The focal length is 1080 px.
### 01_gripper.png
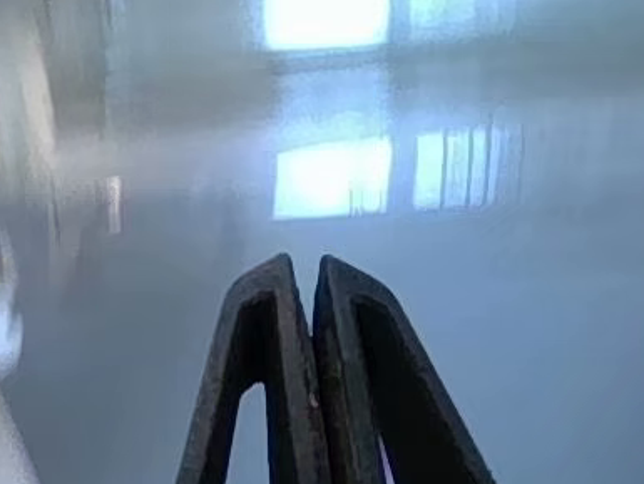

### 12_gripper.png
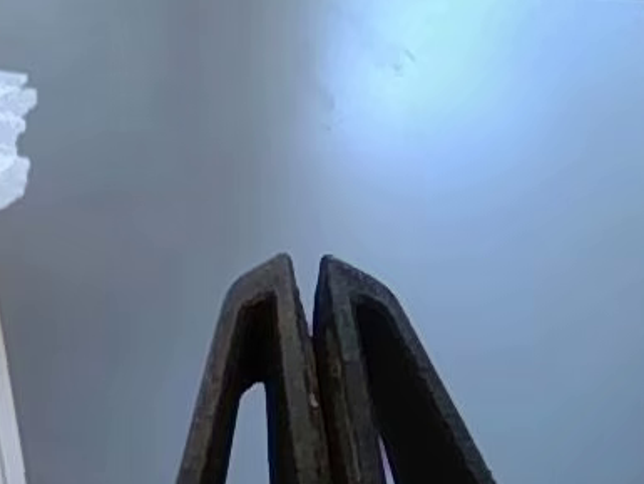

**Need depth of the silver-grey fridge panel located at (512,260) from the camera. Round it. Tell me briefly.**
63 cm from the camera.

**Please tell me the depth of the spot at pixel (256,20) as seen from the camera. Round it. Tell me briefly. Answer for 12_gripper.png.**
Depth: 54 cm.

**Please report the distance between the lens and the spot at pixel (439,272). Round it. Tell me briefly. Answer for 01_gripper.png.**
Roughly 70 cm.

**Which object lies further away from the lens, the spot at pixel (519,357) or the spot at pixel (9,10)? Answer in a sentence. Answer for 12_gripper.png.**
It's the spot at pixel (519,357).

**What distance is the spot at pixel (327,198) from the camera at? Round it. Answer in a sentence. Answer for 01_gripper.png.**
It's 65 cm away.

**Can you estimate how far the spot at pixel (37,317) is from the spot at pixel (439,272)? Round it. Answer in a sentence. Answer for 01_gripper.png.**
I'd say 26 cm.

